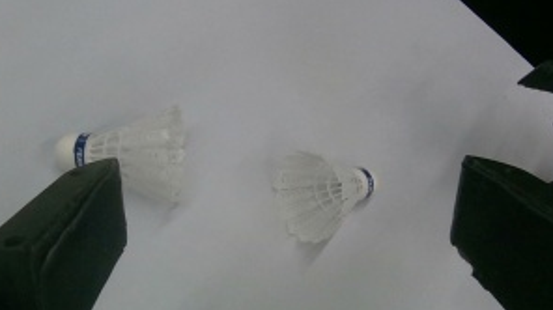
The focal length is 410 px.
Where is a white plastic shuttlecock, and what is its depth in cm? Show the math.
Position in the image: (322, 187)
Opposite edges: (307, 242), (330, 163)
Apparent size = √((330 − 307)² + (242 − 163)²) = 82 px
True size ≈ 6.2 cm
Depth = focal length × true size ÷ apparent size = 410 × 6.2 ÷ 82 = 31.0 cm
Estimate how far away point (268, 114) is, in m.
0.336
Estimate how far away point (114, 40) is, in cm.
32.0
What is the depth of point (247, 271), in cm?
27.5
